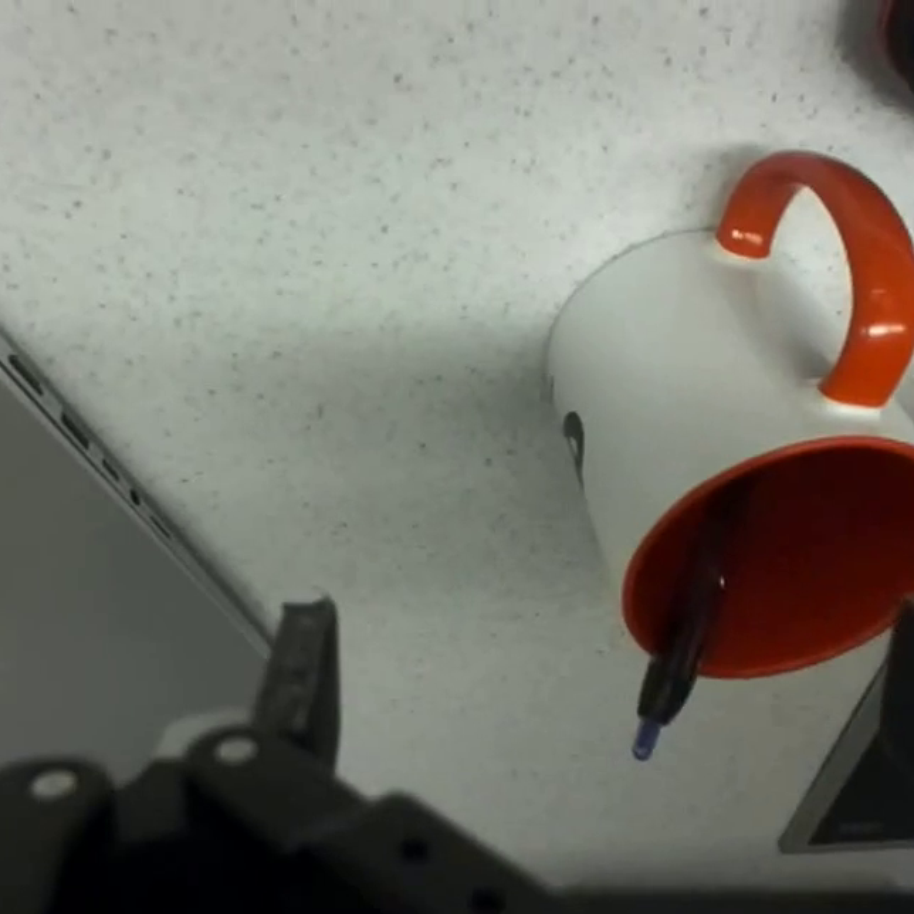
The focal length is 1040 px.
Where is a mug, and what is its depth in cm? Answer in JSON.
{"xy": [703, 399], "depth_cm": 24.7}
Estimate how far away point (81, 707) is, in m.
0.389
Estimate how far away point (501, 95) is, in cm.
26.8
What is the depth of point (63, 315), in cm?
29.8
